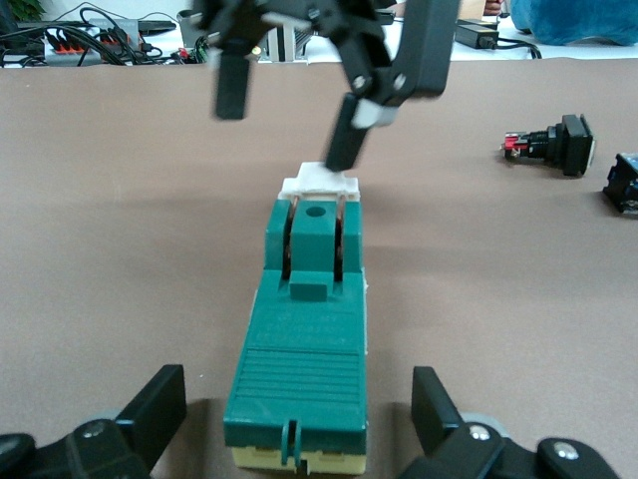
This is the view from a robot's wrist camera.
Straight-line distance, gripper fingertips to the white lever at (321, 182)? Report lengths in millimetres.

99

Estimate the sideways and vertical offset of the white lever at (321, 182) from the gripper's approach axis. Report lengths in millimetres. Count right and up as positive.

+10, +90

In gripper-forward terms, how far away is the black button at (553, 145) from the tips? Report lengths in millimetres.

155

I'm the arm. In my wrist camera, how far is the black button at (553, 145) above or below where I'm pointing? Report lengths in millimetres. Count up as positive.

+128

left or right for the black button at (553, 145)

right

